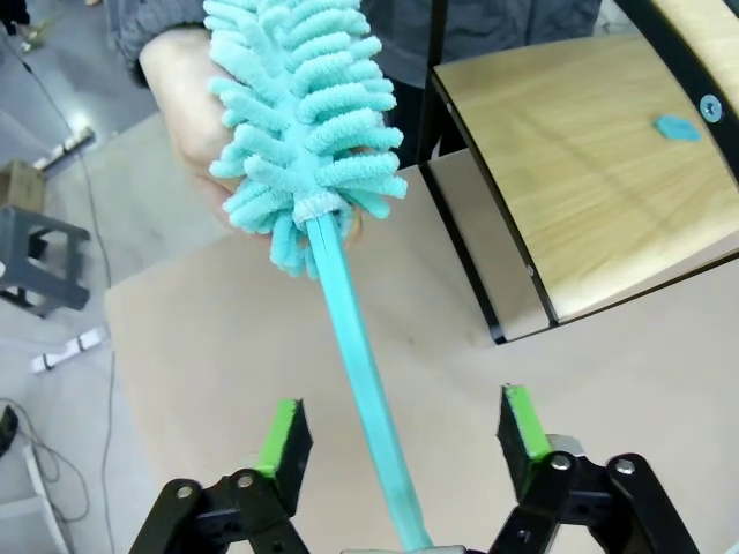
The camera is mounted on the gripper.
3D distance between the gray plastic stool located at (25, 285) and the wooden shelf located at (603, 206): 1.602 m
